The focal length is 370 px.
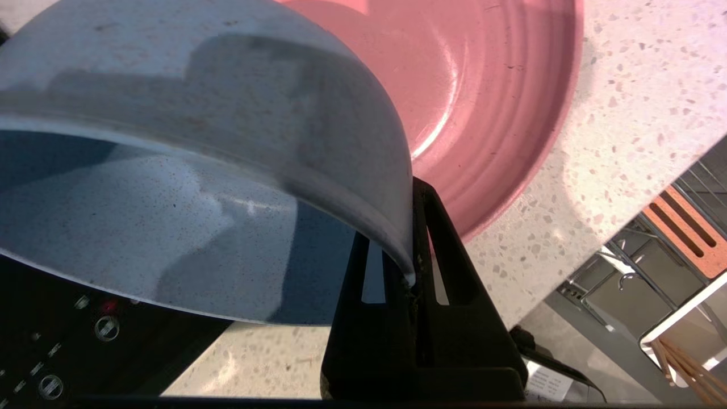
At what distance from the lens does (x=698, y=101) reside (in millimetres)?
161

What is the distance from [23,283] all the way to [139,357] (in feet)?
0.236

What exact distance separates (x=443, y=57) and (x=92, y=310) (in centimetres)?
21.2

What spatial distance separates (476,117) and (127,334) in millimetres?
200

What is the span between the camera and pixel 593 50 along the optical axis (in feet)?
0.542

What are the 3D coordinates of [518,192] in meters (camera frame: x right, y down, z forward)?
(0.065, -0.006, 0.154)

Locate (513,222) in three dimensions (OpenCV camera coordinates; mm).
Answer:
(71, 7, 174)

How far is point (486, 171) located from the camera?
0.167 meters

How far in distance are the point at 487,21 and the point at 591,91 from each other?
57mm

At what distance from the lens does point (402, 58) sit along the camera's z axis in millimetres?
174

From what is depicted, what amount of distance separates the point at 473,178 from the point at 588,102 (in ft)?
0.204

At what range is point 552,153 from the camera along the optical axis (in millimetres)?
170

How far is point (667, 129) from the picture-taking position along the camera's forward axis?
0.163m

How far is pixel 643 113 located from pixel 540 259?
0.080 metres

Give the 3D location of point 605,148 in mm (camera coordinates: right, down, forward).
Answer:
(110, -27, 167)

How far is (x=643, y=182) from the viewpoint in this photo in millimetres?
166

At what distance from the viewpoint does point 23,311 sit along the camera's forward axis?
187 mm

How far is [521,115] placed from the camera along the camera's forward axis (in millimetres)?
161
